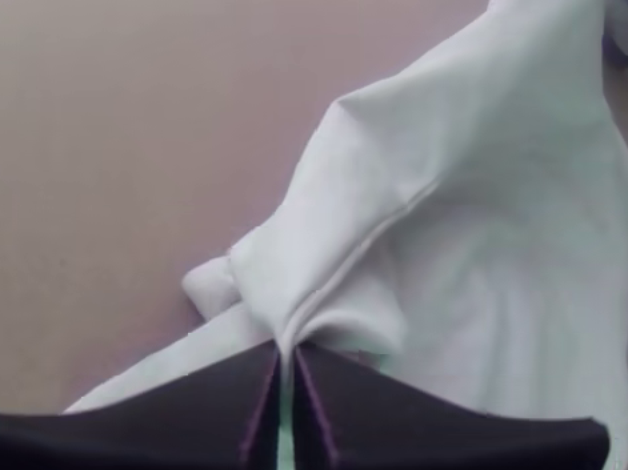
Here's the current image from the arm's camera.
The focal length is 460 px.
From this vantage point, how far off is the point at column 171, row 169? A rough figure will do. 23 cm
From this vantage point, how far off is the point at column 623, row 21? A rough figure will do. 45 cm
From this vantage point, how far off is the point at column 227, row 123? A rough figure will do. 26 cm
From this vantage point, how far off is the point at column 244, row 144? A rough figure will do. 26 cm
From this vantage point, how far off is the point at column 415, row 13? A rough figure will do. 37 cm
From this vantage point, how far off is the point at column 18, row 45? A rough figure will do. 22 cm
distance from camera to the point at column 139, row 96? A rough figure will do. 24 cm
